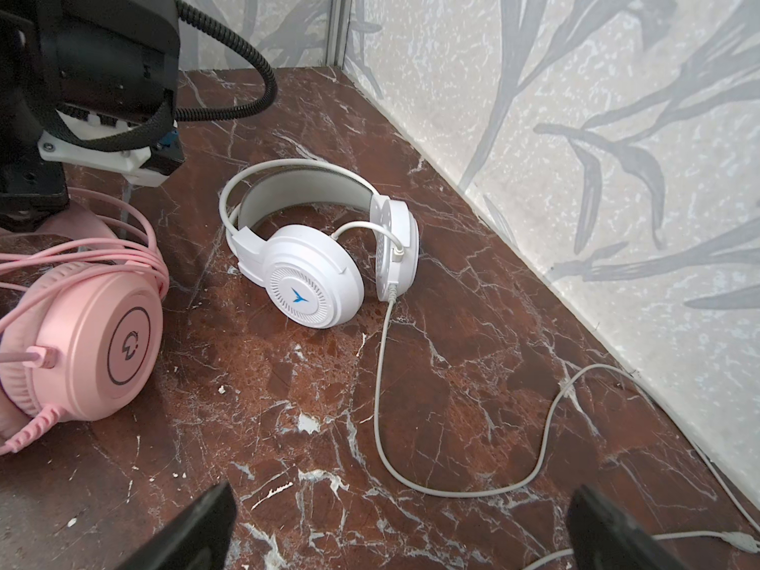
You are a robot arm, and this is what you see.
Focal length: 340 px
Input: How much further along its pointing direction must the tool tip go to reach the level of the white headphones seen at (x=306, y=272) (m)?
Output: About 0.200 metres.
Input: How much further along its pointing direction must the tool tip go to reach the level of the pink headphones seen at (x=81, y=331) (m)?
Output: About 0.109 metres.
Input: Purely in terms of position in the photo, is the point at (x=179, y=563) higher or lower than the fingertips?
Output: Lower.
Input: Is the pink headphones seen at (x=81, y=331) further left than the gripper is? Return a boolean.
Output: True
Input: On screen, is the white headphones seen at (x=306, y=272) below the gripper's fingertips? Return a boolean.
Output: False.
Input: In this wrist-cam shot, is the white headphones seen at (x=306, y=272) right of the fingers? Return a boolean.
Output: False
